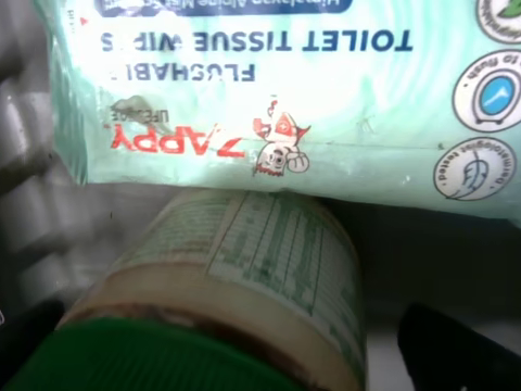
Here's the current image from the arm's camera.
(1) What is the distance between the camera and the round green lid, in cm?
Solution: 5.2 cm.
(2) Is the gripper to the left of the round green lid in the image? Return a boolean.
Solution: False
